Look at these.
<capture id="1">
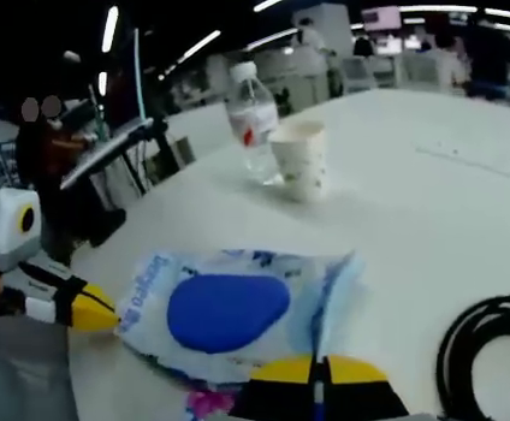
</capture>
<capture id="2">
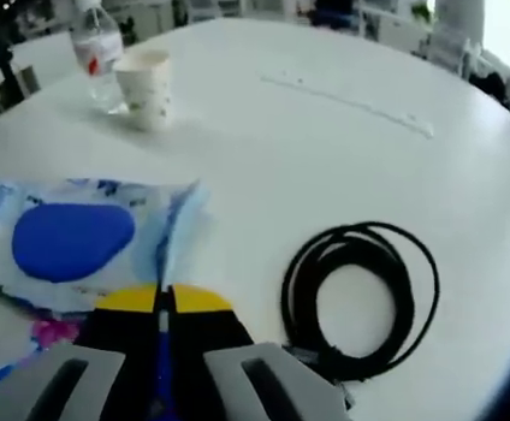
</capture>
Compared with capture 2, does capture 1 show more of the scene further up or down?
up
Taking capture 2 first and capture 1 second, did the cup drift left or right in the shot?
right
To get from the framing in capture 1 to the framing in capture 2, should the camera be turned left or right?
right
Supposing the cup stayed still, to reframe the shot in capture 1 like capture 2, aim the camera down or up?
down
